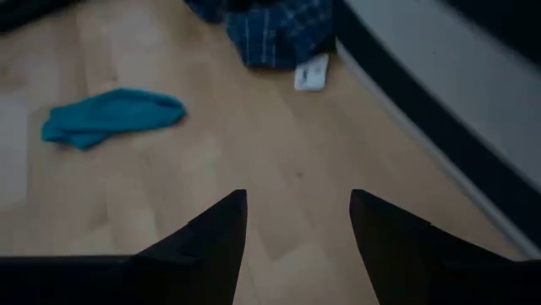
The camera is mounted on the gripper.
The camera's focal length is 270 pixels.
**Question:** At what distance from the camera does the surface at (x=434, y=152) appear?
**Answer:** Its depth is about 0.252 metres.

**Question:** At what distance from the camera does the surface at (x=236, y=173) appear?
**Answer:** Its depth is about 0.287 metres.

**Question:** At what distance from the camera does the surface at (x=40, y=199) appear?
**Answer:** Its depth is about 0.305 metres.

